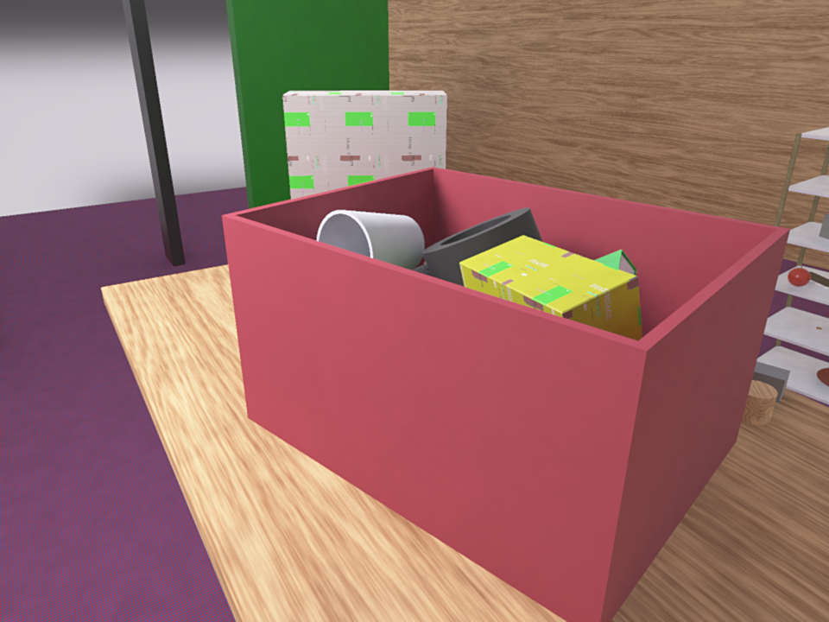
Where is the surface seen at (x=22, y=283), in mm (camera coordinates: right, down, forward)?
(-1964, -136, 3138)

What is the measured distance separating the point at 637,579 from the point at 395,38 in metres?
5.739

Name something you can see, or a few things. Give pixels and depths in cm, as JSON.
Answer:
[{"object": "cylinder", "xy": [759, 403], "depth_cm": 64.3}]

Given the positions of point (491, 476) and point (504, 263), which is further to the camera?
point (504, 263)

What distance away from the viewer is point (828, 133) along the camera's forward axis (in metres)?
1.997

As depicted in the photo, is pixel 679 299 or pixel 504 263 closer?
pixel 504 263

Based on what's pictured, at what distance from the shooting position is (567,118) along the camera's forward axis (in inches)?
171.91

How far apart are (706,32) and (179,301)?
358.6cm

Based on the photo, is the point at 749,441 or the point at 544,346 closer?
the point at 544,346

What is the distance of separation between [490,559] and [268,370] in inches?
10.64

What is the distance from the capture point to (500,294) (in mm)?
463

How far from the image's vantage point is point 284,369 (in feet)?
1.915

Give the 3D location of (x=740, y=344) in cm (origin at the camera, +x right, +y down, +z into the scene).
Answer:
(26.6, 2.7, 51.1)

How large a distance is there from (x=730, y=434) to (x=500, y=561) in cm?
27.4

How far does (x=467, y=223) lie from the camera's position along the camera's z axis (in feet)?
2.491

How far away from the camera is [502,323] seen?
392 millimetres

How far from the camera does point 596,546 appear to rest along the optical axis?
0.397m

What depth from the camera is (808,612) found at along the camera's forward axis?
0.442 metres
